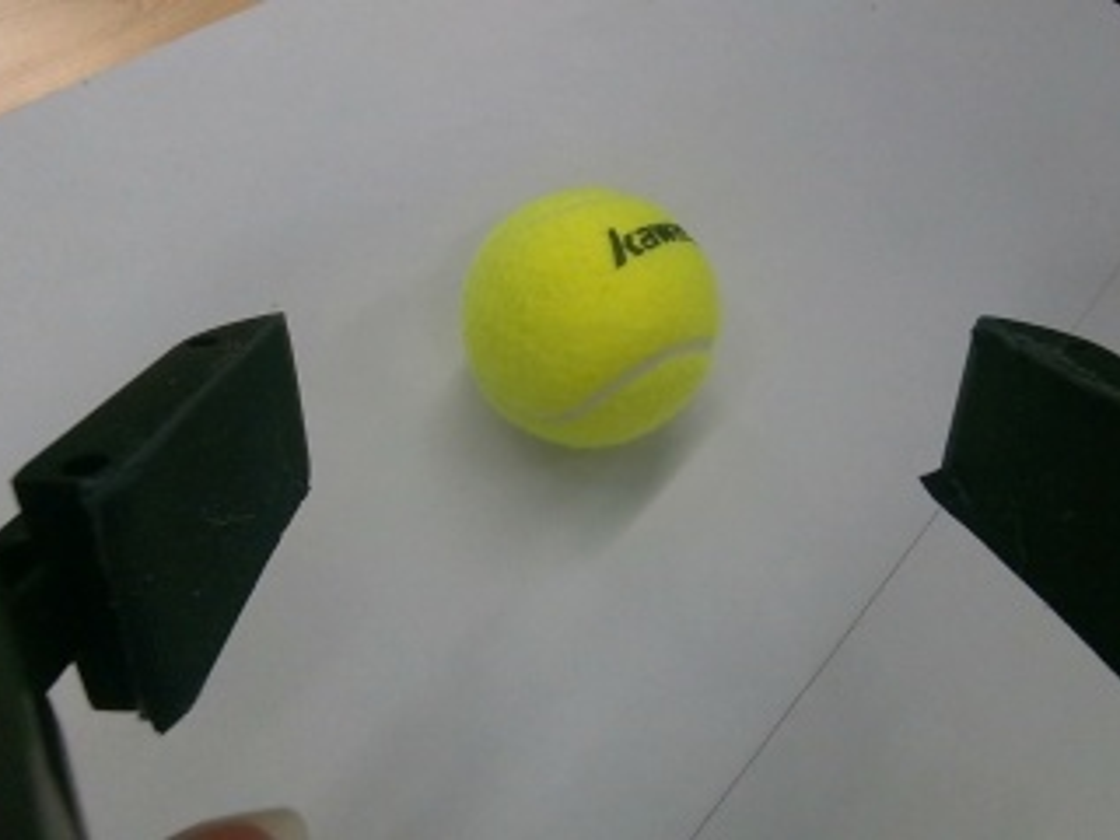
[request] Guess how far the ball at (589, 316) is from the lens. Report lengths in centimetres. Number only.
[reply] 16.7
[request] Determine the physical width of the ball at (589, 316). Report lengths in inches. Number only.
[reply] 2.4
